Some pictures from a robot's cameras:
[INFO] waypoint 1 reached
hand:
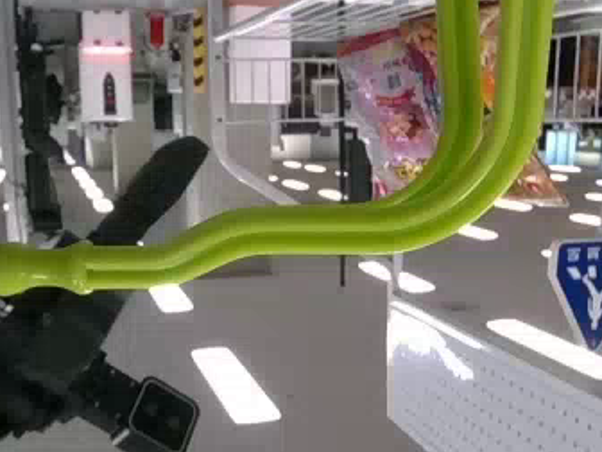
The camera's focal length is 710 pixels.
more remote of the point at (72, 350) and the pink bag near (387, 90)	The pink bag near (387, 90).
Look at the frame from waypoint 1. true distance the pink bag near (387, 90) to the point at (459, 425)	0.413 m.
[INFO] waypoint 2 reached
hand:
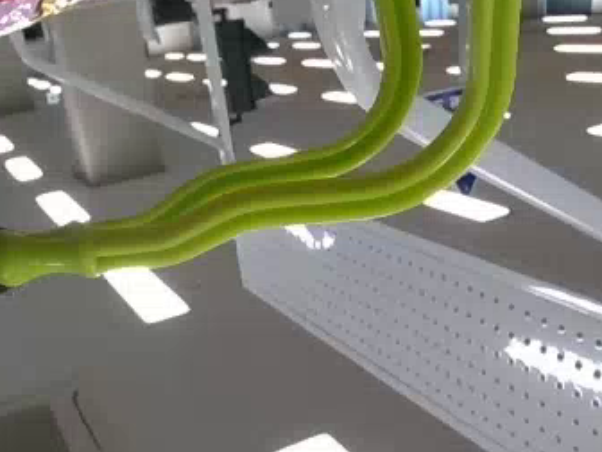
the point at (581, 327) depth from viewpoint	0.514 m.
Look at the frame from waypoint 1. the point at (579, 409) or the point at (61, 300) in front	The point at (61, 300).
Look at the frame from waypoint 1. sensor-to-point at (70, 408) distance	0.442 m.
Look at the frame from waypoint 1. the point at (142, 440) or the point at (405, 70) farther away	The point at (405, 70).
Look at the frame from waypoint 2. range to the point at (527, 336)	0.567 m.
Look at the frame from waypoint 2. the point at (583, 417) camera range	0.538 m.
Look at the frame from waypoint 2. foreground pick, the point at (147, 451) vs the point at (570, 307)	The point at (570, 307).
